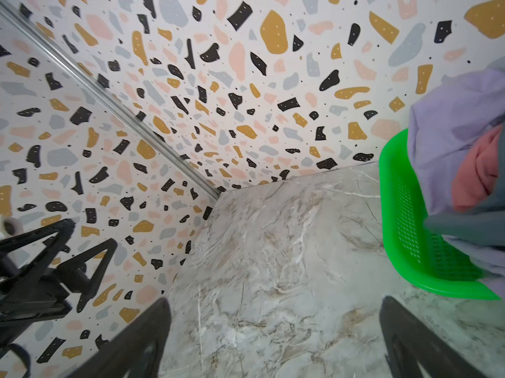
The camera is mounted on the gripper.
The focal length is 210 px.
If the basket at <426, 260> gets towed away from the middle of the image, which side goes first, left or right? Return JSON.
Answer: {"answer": "right"}
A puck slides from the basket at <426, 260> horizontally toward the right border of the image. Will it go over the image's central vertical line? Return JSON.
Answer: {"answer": "no"}
